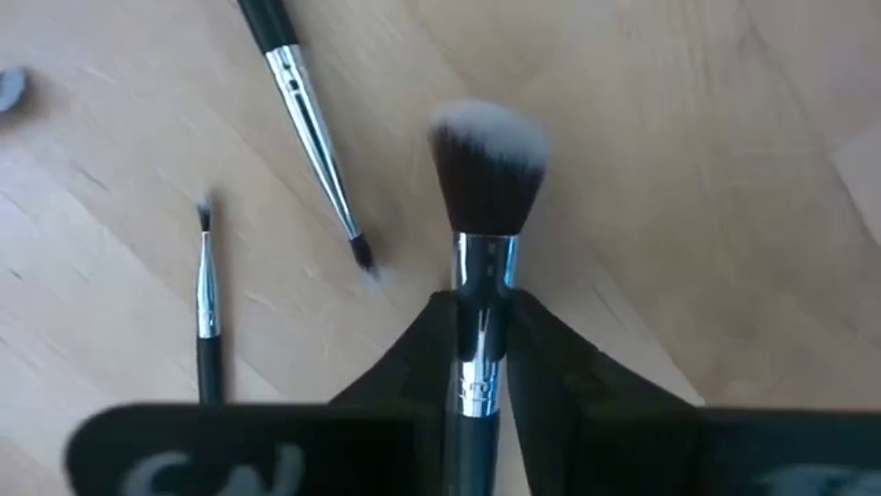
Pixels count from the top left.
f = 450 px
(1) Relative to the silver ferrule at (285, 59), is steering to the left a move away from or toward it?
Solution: toward
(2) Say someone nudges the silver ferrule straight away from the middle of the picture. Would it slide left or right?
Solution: left
